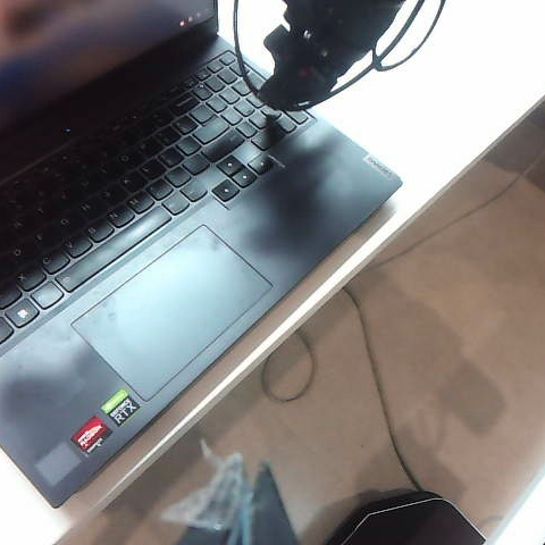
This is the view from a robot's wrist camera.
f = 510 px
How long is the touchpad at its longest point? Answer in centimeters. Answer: about 11.8cm
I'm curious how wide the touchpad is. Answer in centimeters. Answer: about 7.3cm
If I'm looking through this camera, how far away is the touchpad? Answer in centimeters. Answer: about 36.6cm
